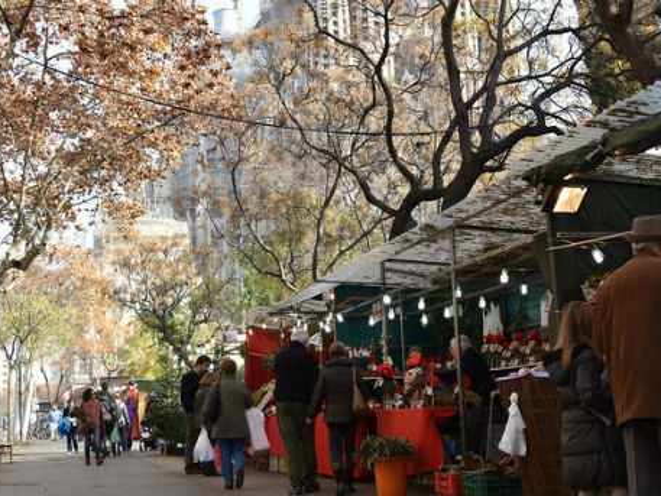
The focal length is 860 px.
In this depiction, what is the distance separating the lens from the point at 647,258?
4.78 m

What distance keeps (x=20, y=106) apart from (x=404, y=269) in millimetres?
12112

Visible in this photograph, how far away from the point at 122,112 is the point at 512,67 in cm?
1186

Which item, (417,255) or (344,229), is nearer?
(417,255)

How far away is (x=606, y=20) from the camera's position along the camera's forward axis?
12.4 meters

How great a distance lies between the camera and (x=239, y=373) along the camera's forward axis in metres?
22.5

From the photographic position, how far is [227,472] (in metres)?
11.5

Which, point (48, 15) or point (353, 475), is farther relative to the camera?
point (48, 15)

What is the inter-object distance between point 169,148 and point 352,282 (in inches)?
352

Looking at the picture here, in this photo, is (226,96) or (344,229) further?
(344,229)

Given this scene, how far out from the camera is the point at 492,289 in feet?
43.4

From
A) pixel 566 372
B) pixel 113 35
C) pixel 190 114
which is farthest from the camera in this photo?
pixel 190 114

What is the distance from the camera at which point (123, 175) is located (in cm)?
2296

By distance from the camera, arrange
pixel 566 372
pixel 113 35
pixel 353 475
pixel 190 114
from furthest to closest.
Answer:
1. pixel 190 114
2. pixel 113 35
3. pixel 353 475
4. pixel 566 372

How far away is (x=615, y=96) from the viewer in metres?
17.4

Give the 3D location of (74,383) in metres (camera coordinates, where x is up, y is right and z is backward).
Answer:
(-10.02, -18.86, -64.30)

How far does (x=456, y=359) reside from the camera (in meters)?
10.4

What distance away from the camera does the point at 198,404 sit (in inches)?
554

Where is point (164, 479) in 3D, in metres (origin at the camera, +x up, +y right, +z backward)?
(-3.78, -2.72, -14.22)

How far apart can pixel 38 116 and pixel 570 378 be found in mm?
18311

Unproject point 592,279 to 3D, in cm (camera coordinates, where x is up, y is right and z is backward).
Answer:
(-34, 284, -930)

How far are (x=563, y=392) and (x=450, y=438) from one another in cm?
475

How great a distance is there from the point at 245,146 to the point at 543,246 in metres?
19.8
